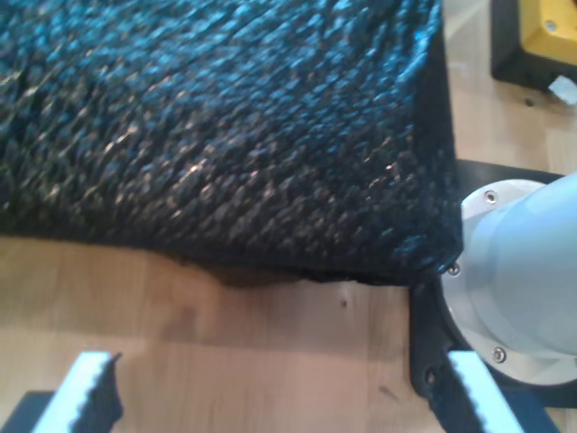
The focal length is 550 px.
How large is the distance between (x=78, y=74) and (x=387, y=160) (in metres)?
0.129

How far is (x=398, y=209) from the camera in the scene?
0.759 feet

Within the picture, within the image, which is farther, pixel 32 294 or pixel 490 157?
pixel 490 157

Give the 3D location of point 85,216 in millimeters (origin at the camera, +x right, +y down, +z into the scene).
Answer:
(-75, -1, 204)

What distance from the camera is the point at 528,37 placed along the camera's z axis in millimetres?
346

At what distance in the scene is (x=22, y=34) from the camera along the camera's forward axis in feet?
0.707

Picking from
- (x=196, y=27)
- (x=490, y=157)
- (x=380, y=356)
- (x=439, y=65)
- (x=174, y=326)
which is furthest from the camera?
(x=490, y=157)

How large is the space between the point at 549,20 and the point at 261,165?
226 mm

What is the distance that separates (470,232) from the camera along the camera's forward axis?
0.327 m

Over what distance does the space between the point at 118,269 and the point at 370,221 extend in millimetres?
144

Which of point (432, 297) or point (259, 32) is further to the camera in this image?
point (432, 297)

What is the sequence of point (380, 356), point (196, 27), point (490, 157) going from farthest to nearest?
1. point (490, 157)
2. point (380, 356)
3. point (196, 27)

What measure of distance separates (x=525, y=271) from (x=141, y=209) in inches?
7.21

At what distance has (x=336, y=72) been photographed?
242 mm

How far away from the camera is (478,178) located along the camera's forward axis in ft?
1.157

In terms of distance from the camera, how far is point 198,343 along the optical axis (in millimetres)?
294

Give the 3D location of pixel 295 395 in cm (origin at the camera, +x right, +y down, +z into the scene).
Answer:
(0.3, 9.5, 30.0)

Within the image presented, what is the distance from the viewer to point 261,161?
22.0cm

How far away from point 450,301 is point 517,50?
17.1 centimetres

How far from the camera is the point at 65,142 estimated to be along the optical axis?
0.205 meters

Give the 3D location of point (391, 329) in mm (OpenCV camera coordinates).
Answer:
(59, 63, 321)

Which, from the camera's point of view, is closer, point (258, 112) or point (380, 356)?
point (258, 112)

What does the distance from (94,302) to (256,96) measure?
0.142 m
